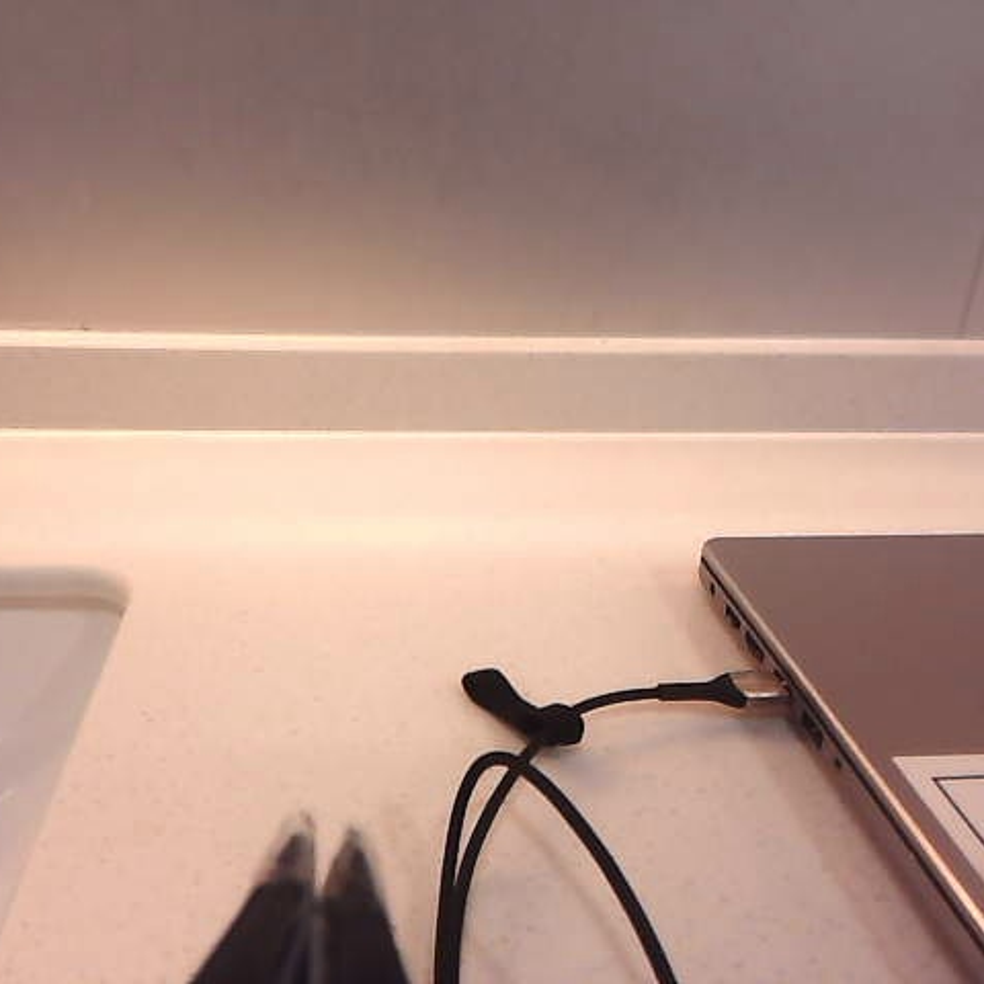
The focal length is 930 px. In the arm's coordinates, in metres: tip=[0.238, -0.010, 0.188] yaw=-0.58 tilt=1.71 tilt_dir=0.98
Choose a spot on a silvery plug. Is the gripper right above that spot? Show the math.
Silvery plug: at (755, 691)
Going straight down, the gripper lands: below the picture
Error right in the picture ~ 0.120 m
Error up in the picture ~ 0.182 m
Picture right, in the arm's axes = (cos(yaw), sin(yaw)) = (cos(-0.58), sin(-0.58)) = (0.836, -0.548)
Picture up, in the arm's axes = (-sin(yaw), cos(yaw)) = (0.548, 0.836)
Move = error right * picture right + error up * picture up = 0.120 * (0.836, -0.548) + 0.182 * (0.548, 0.836) = (0.200, 0.086) m
New position = tip + move = (0.238, -0.010) + (0.200, 0.086) = (0.438, 0.076) m
Length of the move = sqrt(0.200**2 + 0.086**2) = 0.218 m
Lined up (within 0.02 m)? 0.218 >= 0.02, so no
